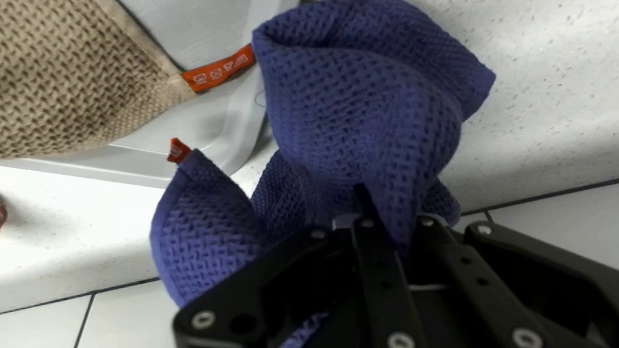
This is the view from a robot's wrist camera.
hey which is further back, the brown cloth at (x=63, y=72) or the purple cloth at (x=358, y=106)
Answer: the brown cloth
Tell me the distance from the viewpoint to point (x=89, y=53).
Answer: 17 cm
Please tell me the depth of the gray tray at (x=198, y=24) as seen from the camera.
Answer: 18 cm
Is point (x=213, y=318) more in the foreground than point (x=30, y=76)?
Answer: yes
